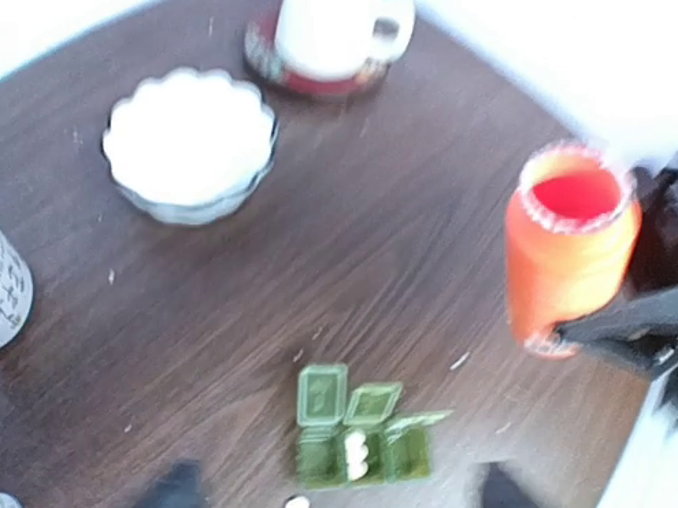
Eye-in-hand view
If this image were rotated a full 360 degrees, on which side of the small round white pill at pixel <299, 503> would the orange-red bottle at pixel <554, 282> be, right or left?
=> right
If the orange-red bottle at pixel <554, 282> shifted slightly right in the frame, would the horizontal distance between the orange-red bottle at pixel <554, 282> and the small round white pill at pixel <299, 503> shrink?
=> no
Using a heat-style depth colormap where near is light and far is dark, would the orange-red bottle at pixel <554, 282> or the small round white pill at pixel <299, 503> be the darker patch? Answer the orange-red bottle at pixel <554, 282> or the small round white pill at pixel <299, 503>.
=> the small round white pill
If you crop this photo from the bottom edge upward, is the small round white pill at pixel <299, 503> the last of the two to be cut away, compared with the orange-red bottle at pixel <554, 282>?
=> no
